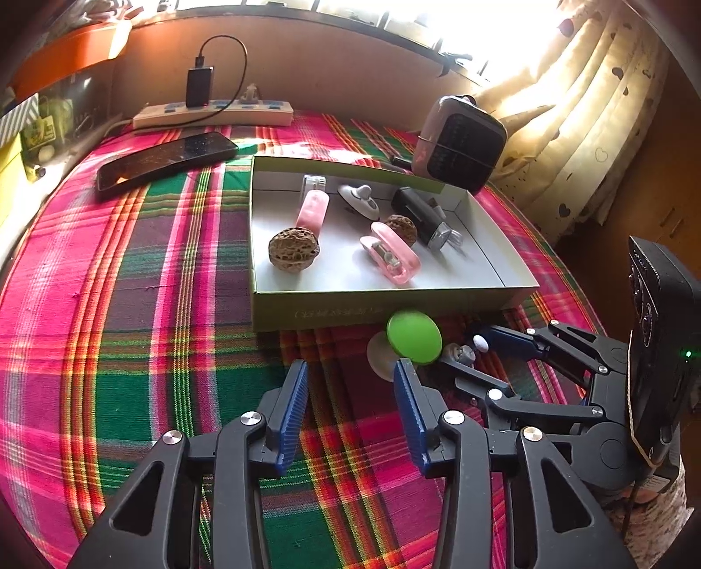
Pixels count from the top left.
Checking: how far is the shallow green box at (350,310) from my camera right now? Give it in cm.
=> roughly 14.5 cm
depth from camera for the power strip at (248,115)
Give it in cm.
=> roughly 30.9 cm
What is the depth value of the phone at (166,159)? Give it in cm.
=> roughly 19.9 cm
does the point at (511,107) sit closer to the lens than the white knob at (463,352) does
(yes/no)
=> no
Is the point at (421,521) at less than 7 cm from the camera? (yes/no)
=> no
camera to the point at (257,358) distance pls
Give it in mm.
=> roughly 135 mm
